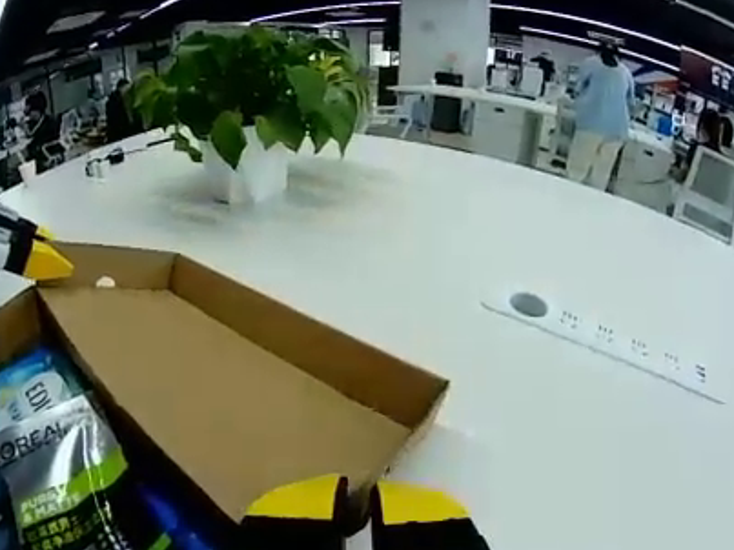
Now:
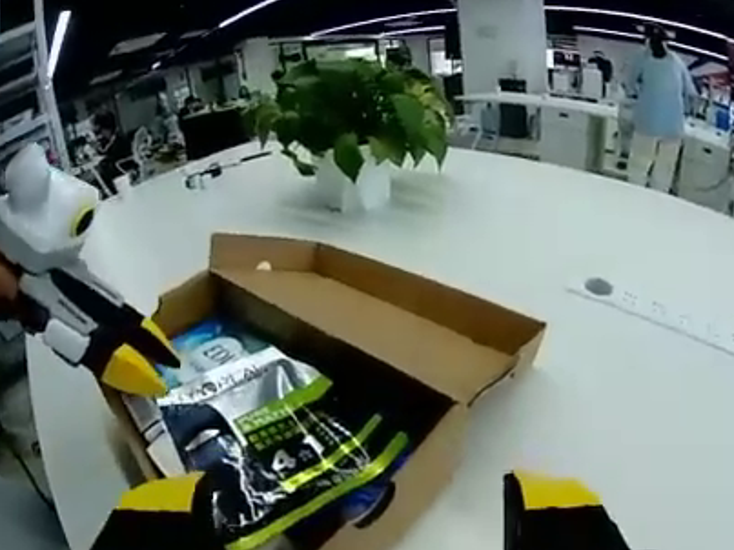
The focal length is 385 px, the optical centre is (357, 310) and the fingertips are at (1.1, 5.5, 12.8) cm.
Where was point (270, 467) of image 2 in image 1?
out of view
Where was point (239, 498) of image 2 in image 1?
out of view
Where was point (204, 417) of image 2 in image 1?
out of view
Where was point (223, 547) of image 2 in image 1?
out of view
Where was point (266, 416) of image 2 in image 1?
[50, 504]
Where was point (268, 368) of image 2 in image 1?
[68, 431]
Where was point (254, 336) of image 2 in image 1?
[75, 376]
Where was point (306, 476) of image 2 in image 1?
out of view
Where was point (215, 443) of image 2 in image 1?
[0, 533]
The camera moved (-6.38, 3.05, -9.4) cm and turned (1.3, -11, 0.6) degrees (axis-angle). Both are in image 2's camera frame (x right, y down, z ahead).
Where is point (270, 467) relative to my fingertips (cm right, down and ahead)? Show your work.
Match in image 1: out of view, so can't triangulate
Estimated depth ≈ 20.6 cm
Right of the camera ≈ -5.0 cm
Down from the camera ≈ 9.1 cm
From the fingertips = (right, down, depth) - fingertips = (-5.0, 9.1, 20.6) - (1.1, 5.5, 12.8) = (-6.1, 3.6, 7.8) cm
Between the fingers? no
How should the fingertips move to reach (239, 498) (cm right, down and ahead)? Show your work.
Match in image 1: out of view, so can't triangulate
Estimated depth ≈ 18.7 cm
Right of the camera ≈ -6.5 cm
Down from the camera ≈ 10.3 cm
From the fingertips = (right, down, depth) - fingertips = (-6.5, 10.3, 18.7) - (1.1, 5.5, 12.8) = (-7.6, 4.8, 5.9) cm
Between the fingers? no
